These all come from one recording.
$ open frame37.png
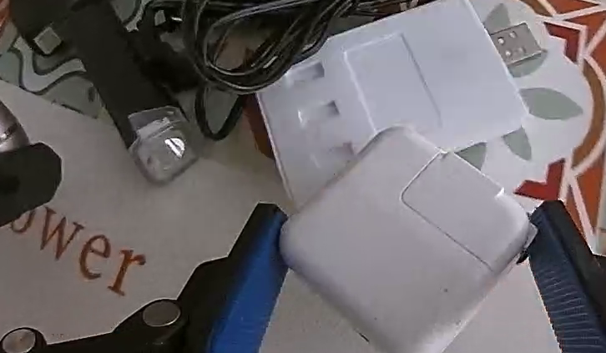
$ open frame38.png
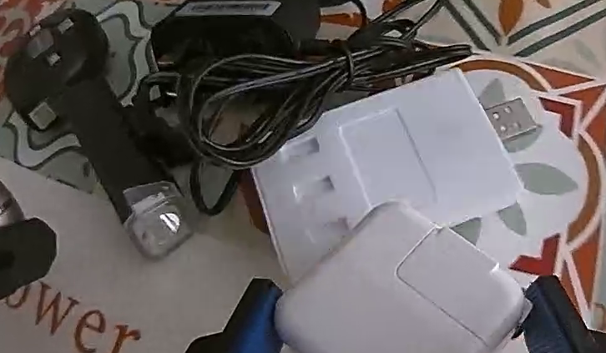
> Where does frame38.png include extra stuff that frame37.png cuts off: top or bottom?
top
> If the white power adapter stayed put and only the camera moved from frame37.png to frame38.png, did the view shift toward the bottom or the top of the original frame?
the top
